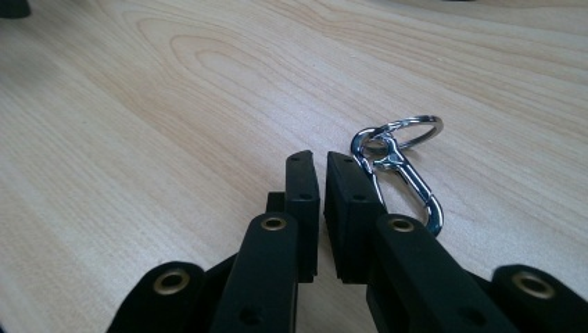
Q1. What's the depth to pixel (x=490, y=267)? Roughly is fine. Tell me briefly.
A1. The distance from the camera to pixel (x=490, y=267) is 10 cm.

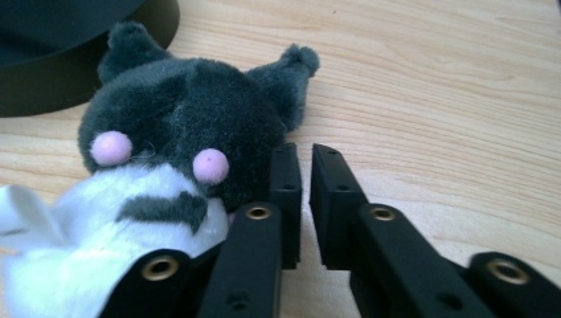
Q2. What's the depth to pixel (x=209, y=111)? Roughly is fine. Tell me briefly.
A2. The distance from the camera to pixel (x=209, y=111) is 10 cm.

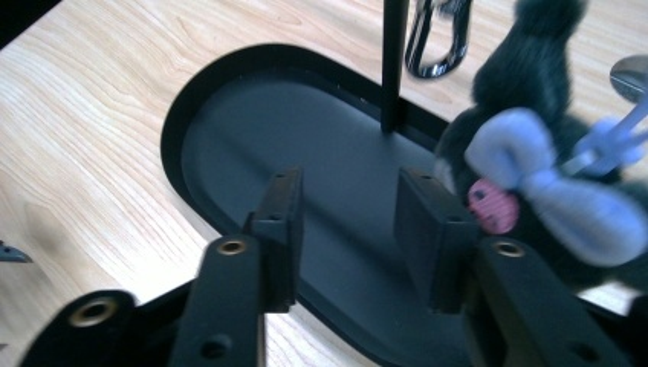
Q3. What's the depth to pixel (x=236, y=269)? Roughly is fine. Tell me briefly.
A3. The distance from the camera to pixel (x=236, y=269) is 7 cm.

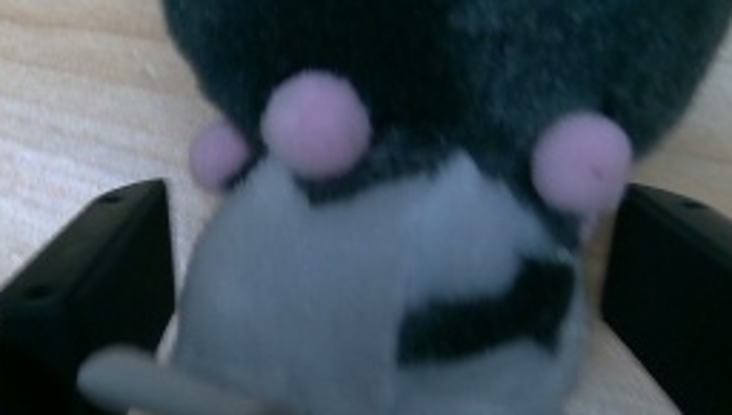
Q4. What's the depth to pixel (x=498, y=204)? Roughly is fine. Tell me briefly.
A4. The distance from the camera to pixel (x=498, y=204) is 7 cm.

